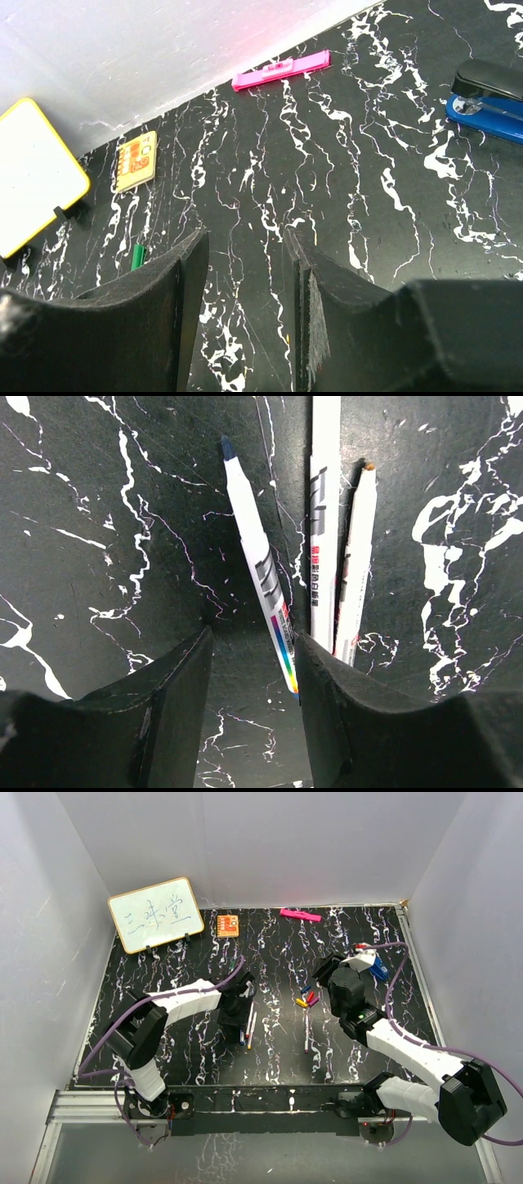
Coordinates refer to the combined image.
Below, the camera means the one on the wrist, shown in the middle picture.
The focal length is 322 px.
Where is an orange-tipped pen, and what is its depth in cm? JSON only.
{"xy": [356, 560], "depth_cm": 12.7}
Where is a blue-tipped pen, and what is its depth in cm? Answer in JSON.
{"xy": [258, 571], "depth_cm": 12.4}
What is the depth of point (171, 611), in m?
0.143
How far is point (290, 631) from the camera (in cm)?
15.0
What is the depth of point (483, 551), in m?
0.142
